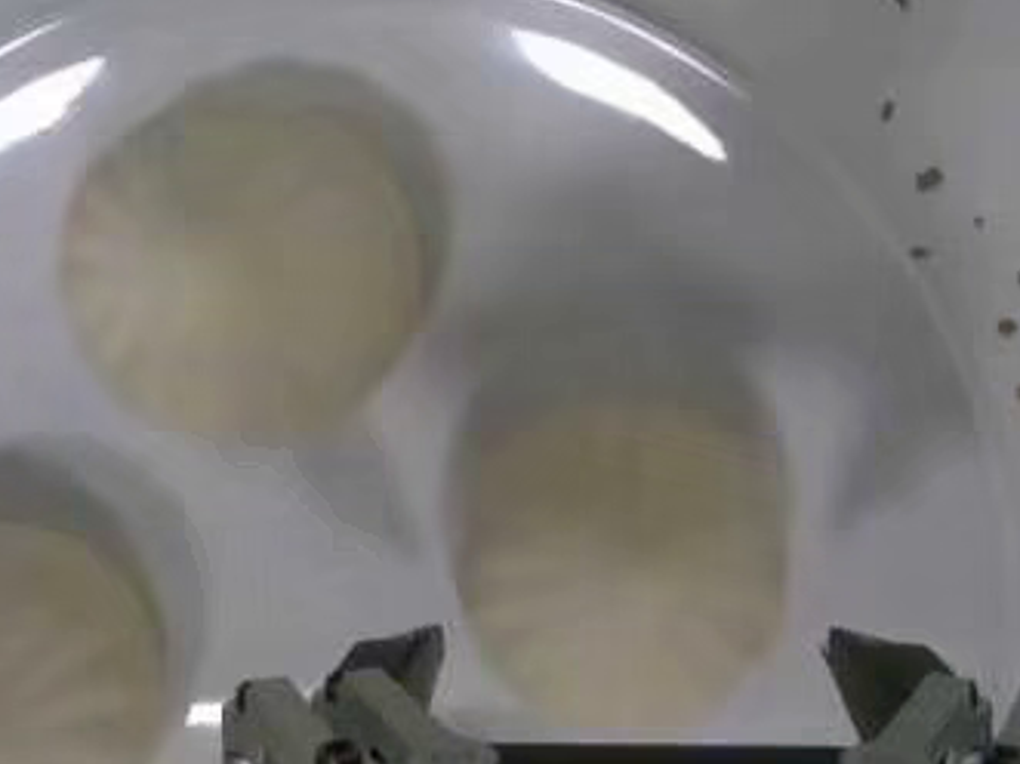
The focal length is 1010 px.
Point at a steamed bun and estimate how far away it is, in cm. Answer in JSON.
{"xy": [620, 556], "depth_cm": 25.8}
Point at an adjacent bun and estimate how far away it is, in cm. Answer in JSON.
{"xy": [248, 263], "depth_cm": 24.5}
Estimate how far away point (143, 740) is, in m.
0.233
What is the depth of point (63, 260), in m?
0.238
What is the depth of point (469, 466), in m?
0.255
